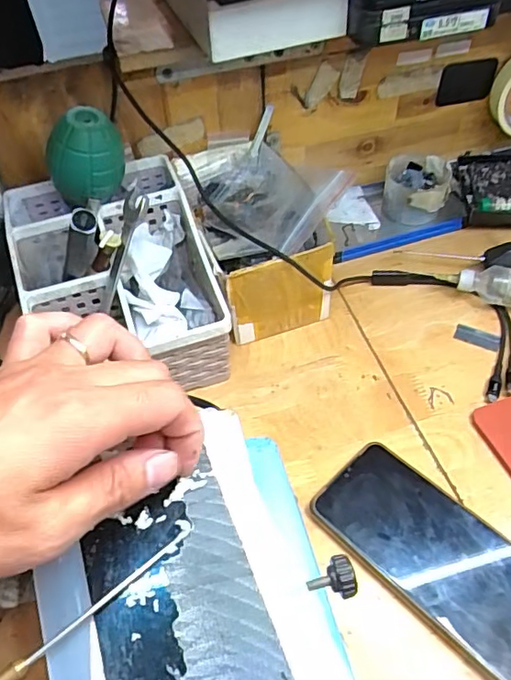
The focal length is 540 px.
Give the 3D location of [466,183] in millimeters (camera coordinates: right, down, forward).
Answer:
(221, -164, 571)

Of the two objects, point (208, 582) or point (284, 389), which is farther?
point (284, 389)

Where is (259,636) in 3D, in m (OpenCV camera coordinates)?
(0.001, 0.119, 0.219)

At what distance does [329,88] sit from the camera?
1.680 feet

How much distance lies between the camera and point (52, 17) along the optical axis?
50.43 inches

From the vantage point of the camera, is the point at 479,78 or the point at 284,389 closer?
the point at 284,389

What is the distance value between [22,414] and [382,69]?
18.16 inches

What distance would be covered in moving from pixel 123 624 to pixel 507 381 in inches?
13.58

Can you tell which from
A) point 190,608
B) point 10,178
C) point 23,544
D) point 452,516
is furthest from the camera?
point 10,178

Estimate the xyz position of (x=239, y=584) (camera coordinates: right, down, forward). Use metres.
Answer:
(-0.007, 0.105, 0.233)

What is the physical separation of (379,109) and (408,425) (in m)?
0.32

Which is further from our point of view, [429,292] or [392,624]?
[429,292]

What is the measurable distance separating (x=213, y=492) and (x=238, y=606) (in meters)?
0.05

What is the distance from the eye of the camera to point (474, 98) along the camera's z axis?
557 millimetres

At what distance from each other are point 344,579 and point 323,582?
11 mm

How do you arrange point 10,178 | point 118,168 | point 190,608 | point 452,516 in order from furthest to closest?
1. point 10,178
2. point 118,168
3. point 452,516
4. point 190,608

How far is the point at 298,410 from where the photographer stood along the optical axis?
1.474ft

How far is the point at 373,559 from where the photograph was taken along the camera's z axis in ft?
1.17

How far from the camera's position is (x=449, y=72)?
53.0 centimetres

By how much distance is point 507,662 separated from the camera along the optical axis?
12.27 inches

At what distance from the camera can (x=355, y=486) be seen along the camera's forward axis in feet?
1.27

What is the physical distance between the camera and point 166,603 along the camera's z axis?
230 mm

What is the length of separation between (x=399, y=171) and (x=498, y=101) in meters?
0.11
